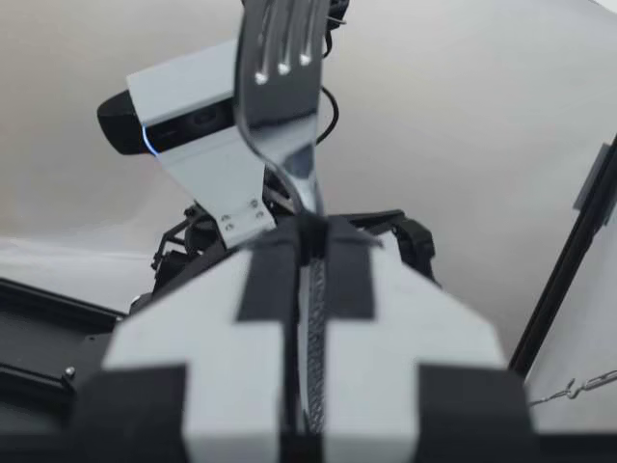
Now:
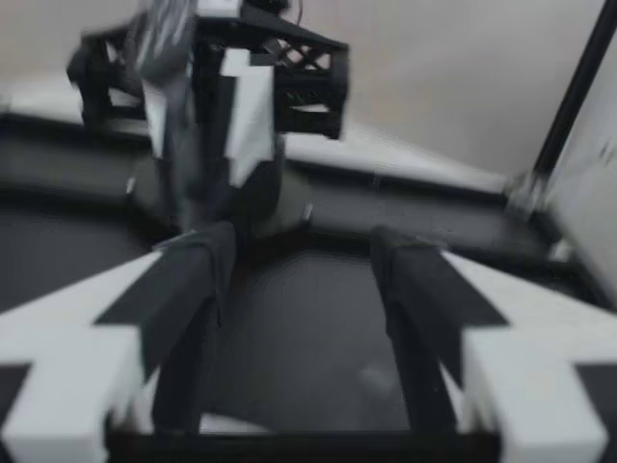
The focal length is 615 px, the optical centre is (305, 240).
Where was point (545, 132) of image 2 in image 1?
[508, 358]
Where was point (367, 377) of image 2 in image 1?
out of view
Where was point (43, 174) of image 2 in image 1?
out of view
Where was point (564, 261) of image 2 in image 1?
out of view
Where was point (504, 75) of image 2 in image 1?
[470, 297]
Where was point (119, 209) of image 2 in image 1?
[52, 396]
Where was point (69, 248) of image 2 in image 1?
out of view
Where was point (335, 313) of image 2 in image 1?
out of view
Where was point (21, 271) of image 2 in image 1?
out of view
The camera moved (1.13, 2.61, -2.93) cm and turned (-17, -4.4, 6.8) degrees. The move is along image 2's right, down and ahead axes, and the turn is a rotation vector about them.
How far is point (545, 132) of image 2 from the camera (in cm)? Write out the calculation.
Match in image 1: (508, 358)
Lens distortion: small
Without the rotation = (508, 358) rotated by (17, 4.4, -6.8) degrees = (562, 147)
Shift in x = 562 - 545 = 17 px
Pixels from centre = 562 - 305 = 257 px
Depth = (focal length * move right - pixels from centre * move ahead) / shift = (615 * 1.13 - 257 * (-2.93)) / 17 = (694.95 - (-753.01)) / 17 = 1447.96 / 17 = 85.2 cm
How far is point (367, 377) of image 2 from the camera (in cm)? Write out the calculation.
Match in image 1: out of view, so can't triangulate
Estimated depth ≈ 51.6 cm
